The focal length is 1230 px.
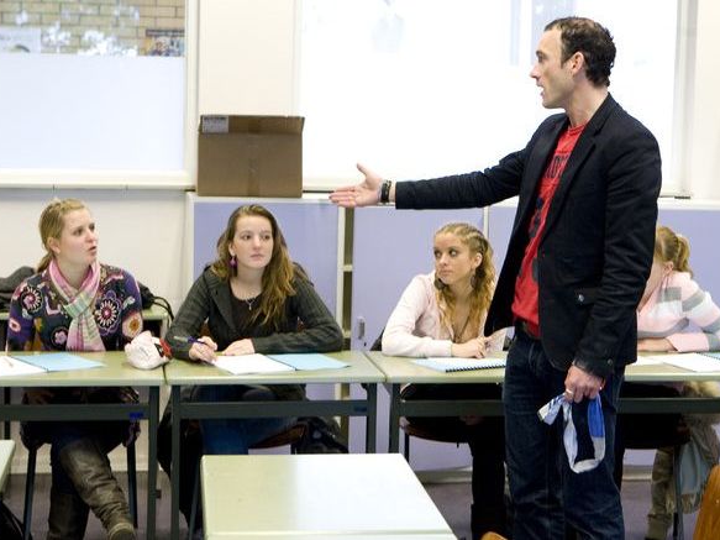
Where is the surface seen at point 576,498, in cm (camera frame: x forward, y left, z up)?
(327, -57, -61)

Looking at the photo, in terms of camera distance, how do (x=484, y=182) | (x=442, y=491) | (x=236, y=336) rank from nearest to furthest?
(x=484, y=182) < (x=236, y=336) < (x=442, y=491)

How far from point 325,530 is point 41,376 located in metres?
1.68

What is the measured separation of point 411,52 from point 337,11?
1.28 feet

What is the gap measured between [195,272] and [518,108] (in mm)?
1760

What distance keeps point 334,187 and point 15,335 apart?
5.99 feet

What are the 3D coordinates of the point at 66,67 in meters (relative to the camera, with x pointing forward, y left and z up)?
(5.36, 1.29, 0.89)

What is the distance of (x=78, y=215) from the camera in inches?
166

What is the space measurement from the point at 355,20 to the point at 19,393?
2.22 m

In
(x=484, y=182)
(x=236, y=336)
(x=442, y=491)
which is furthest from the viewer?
(x=442, y=491)

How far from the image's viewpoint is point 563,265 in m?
3.17

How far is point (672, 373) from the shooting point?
4.06 meters

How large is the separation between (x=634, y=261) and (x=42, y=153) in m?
3.13

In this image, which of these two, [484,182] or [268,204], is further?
[268,204]

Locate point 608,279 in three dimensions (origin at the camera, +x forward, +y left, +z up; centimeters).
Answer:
(309, -62, -2)

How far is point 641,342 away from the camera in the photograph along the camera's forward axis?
4.47m

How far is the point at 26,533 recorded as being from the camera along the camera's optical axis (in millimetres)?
3951

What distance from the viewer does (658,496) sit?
4.59 m

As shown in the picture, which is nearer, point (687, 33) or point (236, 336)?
point (236, 336)

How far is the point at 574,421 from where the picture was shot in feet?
10.4

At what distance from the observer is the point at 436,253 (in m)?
4.41

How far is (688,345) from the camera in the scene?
444 cm
